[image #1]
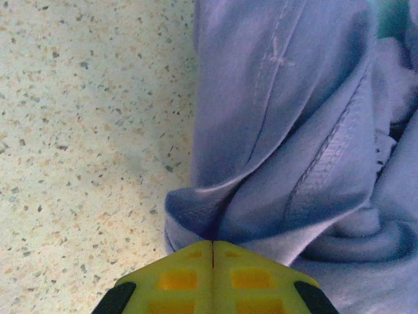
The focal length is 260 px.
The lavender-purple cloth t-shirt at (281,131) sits 0.083 meters from the camera.
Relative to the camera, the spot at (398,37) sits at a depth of 0.201 meters.
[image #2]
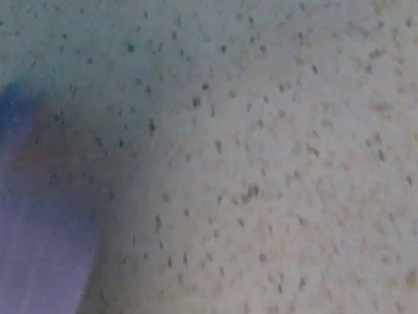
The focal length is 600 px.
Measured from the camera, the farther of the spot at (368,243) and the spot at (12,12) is the spot at (12,12).
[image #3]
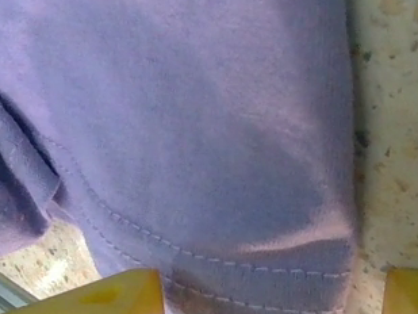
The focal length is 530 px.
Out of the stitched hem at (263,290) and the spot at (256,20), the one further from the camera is the stitched hem at (263,290).
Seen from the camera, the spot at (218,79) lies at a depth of 0.083 meters.
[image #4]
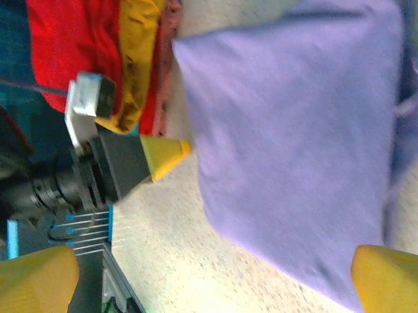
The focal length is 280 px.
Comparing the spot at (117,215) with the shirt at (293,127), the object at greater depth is the spot at (117,215).
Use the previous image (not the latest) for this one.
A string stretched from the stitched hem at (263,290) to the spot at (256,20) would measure 0.046 meters.
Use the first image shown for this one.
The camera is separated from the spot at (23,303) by 0.123 meters.
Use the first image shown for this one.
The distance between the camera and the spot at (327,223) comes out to 0.081 meters.
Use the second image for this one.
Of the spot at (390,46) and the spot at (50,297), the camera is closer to the spot at (390,46).
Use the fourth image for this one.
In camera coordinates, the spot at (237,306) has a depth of 0.302 meters.
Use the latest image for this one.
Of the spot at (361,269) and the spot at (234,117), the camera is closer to the spot at (361,269).
